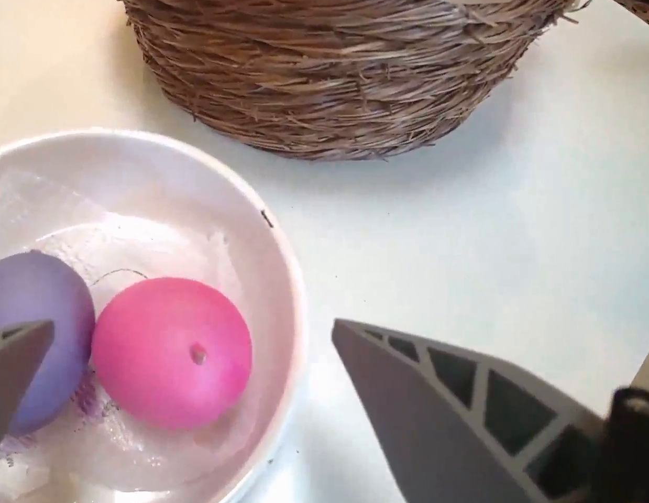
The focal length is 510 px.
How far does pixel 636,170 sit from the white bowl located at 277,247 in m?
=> 0.230 meters
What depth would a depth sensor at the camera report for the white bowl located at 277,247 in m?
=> 0.161 meters
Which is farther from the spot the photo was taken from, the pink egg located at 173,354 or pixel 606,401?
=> pixel 606,401
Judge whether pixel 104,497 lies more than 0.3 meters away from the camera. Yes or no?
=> no
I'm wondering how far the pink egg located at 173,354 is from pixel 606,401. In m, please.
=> 0.180 meters
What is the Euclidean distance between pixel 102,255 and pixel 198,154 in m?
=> 0.058 meters
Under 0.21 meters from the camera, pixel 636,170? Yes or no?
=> no
